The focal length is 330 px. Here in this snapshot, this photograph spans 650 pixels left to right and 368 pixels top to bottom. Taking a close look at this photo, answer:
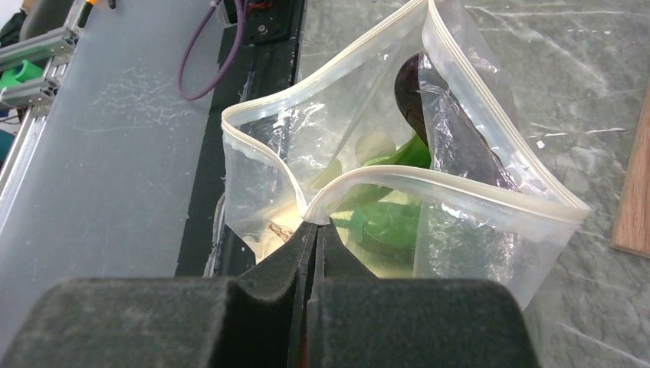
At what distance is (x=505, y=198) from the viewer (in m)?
0.117

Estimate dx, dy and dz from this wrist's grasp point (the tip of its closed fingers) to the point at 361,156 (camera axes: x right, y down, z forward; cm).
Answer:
(2.4, -3.5, 5.1)

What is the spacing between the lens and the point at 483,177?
0.143 metres

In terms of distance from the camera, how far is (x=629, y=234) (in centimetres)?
24.0

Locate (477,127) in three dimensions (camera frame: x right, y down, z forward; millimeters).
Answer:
(64, -24, 145)

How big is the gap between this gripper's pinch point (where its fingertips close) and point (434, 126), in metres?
0.070

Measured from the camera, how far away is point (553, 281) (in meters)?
0.257

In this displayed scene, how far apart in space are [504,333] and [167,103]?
0.546 meters

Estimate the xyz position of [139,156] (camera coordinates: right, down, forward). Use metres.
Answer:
(-0.276, -0.038, 0.475)

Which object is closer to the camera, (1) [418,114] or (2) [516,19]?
(1) [418,114]

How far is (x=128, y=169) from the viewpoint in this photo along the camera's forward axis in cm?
47.4

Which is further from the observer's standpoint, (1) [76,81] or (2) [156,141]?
(1) [76,81]

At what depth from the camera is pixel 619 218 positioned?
248mm

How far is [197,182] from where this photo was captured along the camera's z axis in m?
0.415

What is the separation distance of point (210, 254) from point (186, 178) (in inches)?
4.46

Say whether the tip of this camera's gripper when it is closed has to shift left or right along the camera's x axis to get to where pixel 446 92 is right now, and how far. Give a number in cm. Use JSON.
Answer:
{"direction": "right", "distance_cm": 5.8}

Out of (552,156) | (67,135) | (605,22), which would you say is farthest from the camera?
(67,135)

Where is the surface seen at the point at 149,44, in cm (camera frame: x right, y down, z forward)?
(-31.0, -23.7, 56.5)

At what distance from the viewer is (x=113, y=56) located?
23.29 inches

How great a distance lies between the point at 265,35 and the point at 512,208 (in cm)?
43.1

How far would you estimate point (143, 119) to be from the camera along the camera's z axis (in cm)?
50.1

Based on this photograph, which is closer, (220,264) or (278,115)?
(278,115)

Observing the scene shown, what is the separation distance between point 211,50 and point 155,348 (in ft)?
1.772

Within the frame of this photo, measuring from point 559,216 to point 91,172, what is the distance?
59.1 cm

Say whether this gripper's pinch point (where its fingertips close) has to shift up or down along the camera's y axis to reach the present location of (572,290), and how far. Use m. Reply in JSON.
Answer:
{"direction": "down", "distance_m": 0.064}

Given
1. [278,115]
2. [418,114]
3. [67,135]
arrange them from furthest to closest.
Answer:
[67,135] > [278,115] > [418,114]

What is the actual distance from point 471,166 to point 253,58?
0.392 meters
